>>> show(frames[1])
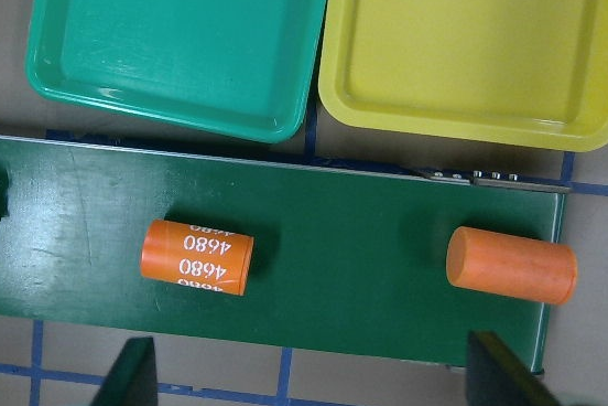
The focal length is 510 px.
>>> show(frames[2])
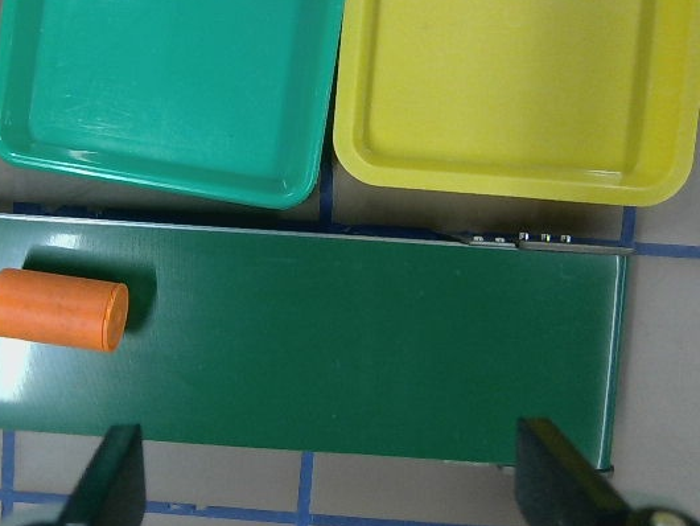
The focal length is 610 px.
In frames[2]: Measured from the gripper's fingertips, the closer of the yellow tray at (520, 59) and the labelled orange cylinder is the labelled orange cylinder.
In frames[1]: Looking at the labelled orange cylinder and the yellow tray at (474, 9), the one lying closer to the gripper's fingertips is the labelled orange cylinder.
